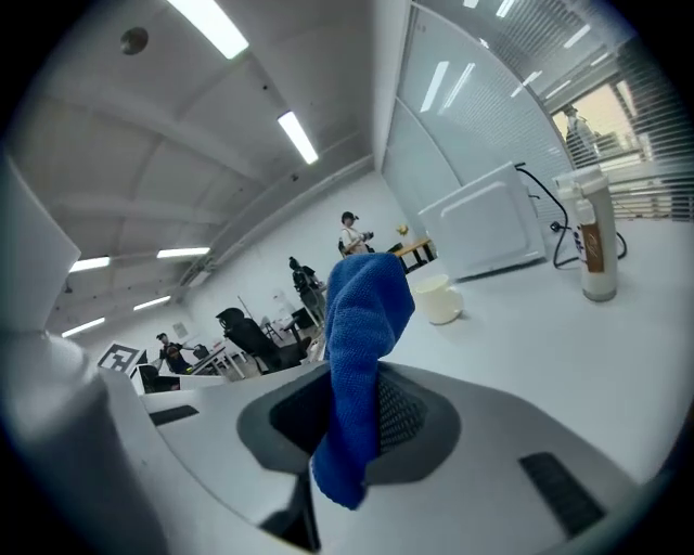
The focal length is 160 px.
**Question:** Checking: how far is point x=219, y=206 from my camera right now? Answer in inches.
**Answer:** 116.3in.

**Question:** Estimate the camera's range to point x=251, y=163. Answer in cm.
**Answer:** 250.6cm.

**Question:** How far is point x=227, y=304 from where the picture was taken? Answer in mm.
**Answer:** 4277mm.

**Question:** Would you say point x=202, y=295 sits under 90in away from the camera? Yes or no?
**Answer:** No.

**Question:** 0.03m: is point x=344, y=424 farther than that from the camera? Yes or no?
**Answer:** Yes.

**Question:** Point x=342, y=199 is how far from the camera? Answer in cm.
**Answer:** 365.0cm.

